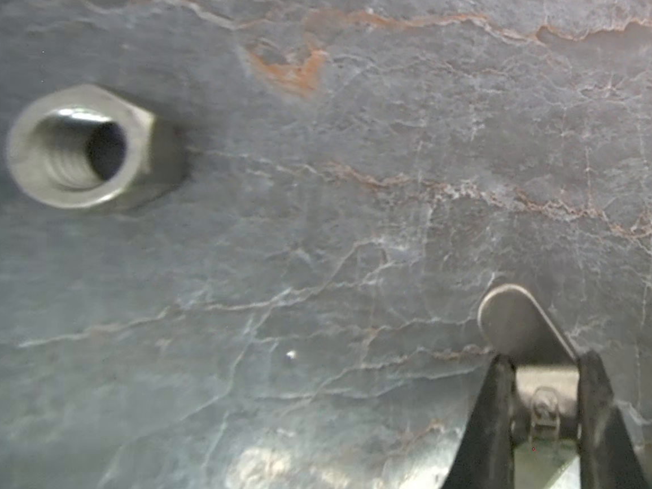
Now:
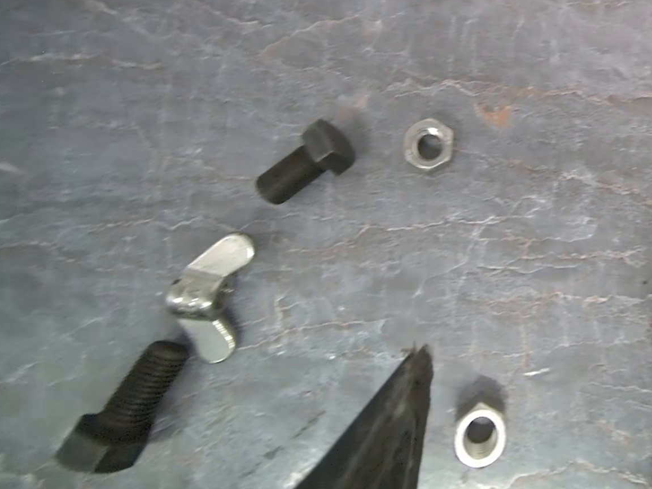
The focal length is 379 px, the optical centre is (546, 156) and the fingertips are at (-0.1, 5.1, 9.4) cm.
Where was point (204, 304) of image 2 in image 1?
out of view
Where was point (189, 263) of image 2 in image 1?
out of view
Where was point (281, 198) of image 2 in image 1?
out of view
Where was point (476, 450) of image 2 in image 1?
out of view
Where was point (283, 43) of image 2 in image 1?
out of view
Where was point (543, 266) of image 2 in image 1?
[404, 379]
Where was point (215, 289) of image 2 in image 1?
out of view
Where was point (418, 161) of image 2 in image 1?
[63, 187]
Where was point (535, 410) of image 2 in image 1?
out of view
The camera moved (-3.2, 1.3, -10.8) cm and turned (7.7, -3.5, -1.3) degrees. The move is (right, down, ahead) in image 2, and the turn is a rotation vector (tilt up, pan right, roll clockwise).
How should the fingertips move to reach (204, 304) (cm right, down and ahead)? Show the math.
Match in image 1: out of view, so can't triangulate
Depth by eye ≈ 16.2 cm
Right of the camera ≈ -14.7 cm
Down from the camera ≈ 5.9 cm
Offset = (right, down, depth) − fingertips = (-14.7, 5.9, 16.2) − (-0.1, 5.1, 9.4) = (-14.6, 0.8, 6.8) cm
If I closed now, would that point be between the fingertips? no
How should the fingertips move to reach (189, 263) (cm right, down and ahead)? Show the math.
Match in image 1: out of view, so can't triangulate
Depth by eye ≈ 17.7 cm
Right of the camera ≈ -16.7 cm
Down from the camera ≈ 4.7 cm
Offset = (right, down, depth) − fingertips = (-16.7, 4.7, 17.7) − (-0.1, 5.1, 9.4) = (-16.6, -0.4, 8.3) cm
If I closed now, would that point be between the fingertips? no
